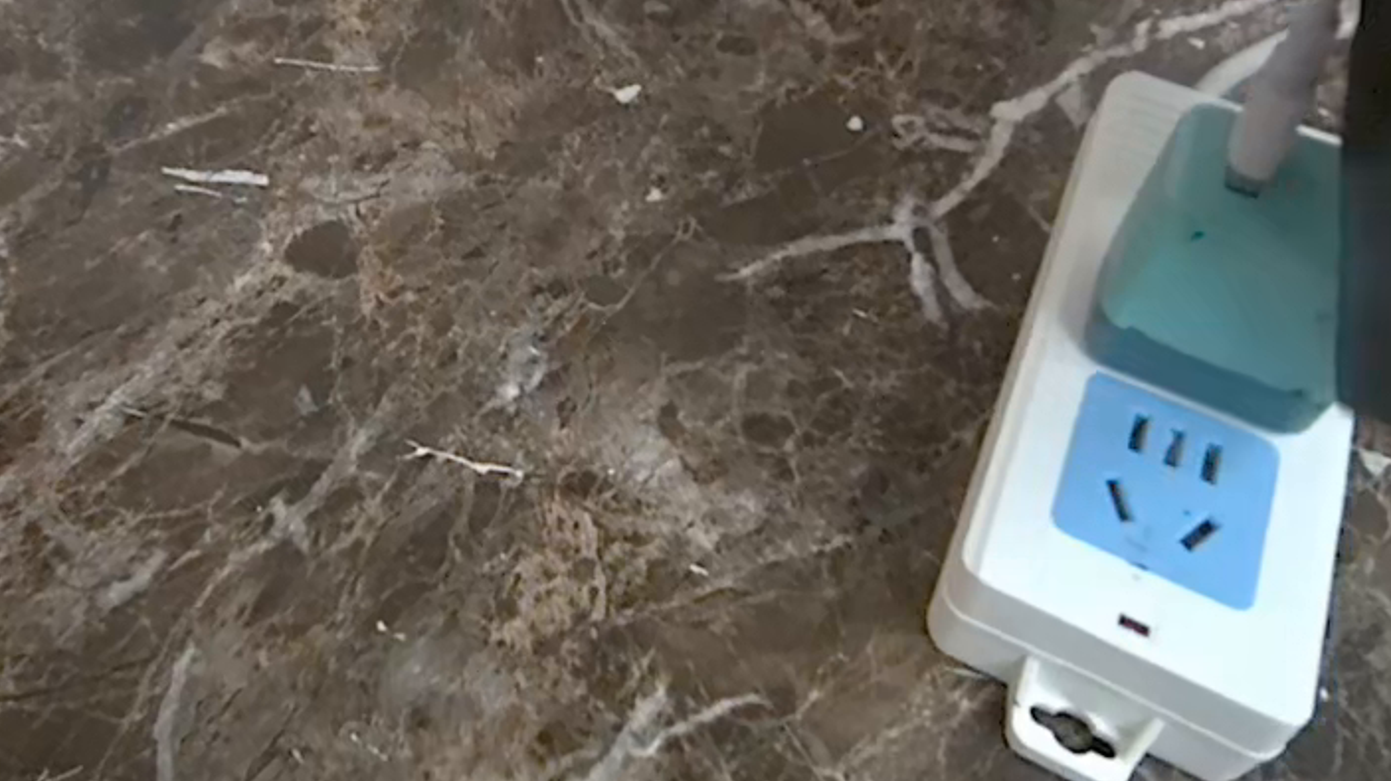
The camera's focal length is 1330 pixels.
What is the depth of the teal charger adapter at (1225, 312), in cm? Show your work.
True size: about 4.6 cm
Edge pixels: (1192, 401), (1284, 161)
Size in the image = sqrt((1284 - 1192)^2 + (401 - 161)^2) = 257 px
Distance from the camera = focal length * true size / size in the image = 1330 * 4.6 / 257 = 23.8 cm
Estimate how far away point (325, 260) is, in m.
0.308
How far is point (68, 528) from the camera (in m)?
0.270
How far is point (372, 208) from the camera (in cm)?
31.7
